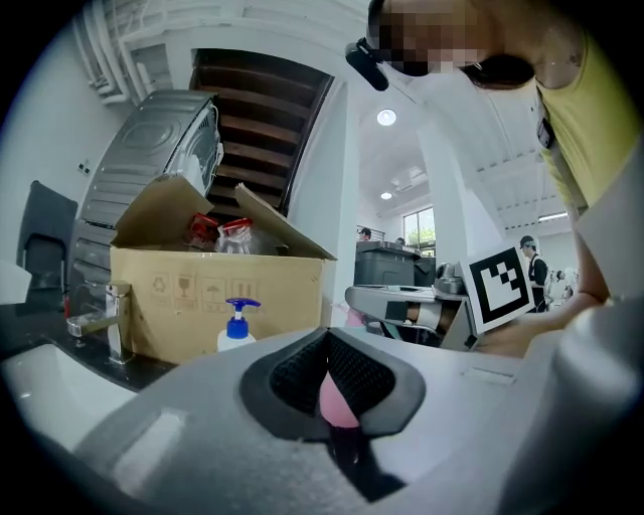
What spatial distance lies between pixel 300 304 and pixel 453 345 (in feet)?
0.893

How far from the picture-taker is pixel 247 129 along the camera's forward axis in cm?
111.9

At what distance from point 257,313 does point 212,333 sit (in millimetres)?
105

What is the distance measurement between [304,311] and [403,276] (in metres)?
0.829

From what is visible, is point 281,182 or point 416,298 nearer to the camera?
point 416,298

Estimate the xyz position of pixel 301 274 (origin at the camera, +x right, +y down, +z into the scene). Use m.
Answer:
(-0.048, 0.039, 0.310)

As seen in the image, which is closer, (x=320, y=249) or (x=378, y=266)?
(x=320, y=249)

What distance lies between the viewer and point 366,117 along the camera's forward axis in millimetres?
2586

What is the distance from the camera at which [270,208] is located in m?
0.271

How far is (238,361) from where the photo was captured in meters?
0.057

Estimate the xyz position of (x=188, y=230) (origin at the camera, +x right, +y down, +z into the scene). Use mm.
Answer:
(-579, -105, 519)

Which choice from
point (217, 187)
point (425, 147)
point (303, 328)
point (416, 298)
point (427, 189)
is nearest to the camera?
point (416, 298)

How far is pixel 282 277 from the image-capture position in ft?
0.970

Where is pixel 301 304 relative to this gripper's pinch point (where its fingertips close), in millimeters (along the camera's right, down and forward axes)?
(-57, 52, 205)

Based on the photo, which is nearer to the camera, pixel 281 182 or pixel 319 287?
pixel 319 287

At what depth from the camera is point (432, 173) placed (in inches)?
41.67

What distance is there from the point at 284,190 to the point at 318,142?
67.9 cm

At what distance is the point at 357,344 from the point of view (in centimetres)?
7.7

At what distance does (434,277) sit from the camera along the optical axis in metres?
1.129

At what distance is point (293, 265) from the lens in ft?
0.995

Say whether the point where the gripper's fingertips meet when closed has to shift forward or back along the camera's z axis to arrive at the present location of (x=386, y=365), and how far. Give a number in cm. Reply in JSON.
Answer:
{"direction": "back", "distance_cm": 5.5}

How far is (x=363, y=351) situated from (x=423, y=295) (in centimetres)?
10.3

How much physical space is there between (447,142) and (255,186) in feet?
6.839

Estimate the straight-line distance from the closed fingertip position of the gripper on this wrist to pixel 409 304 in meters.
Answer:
0.084

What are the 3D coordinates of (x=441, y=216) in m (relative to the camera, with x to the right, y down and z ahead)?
(0.896, -0.297, 0.984)

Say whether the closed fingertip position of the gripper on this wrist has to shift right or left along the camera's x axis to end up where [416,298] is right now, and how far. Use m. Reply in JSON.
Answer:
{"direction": "right", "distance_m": 0.082}

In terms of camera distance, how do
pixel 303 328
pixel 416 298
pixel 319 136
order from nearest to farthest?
pixel 416 298 → pixel 303 328 → pixel 319 136
